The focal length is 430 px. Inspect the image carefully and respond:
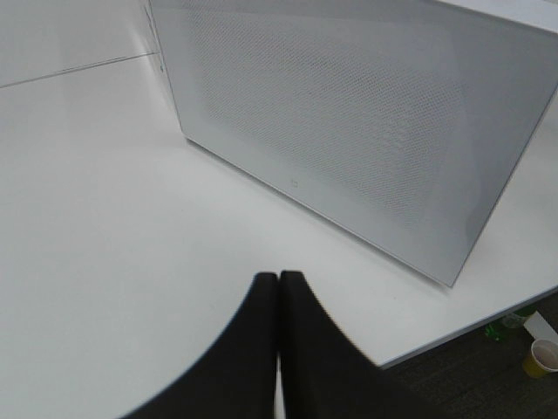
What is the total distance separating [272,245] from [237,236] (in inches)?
1.51

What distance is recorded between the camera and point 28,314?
0.393 m

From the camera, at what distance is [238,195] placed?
482 mm

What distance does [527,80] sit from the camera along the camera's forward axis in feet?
0.754

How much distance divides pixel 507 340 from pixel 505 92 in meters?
1.107

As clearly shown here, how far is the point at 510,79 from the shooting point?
0.236 metres

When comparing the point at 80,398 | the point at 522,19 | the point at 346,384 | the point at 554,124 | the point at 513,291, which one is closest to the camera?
the point at 346,384

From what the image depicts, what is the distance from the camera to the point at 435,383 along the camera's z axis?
1.067m

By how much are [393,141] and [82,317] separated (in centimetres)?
30.9

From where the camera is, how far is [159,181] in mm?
502

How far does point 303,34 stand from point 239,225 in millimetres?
213

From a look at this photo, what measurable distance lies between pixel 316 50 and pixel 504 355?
1099 millimetres

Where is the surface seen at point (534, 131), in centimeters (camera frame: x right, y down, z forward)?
(14.3, -3.3, 24.3)

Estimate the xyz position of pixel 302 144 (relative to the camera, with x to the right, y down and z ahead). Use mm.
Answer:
(24, -42, 395)

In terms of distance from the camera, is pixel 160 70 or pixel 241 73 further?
pixel 160 70

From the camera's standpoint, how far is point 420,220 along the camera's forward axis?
35.2cm

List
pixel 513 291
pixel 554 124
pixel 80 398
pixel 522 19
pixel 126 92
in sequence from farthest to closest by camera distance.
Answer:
pixel 126 92
pixel 554 124
pixel 513 291
pixel 80 398
pixel 522 19

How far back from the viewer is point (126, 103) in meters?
0.604

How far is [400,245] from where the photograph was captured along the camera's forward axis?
39.0 cm

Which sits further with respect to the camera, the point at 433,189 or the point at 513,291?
the point at 513,291

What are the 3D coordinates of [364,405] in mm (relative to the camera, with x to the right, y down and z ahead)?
(12, 30, 61)

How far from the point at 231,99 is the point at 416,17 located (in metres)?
0.217

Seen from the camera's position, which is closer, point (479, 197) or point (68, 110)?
point (479, 197)
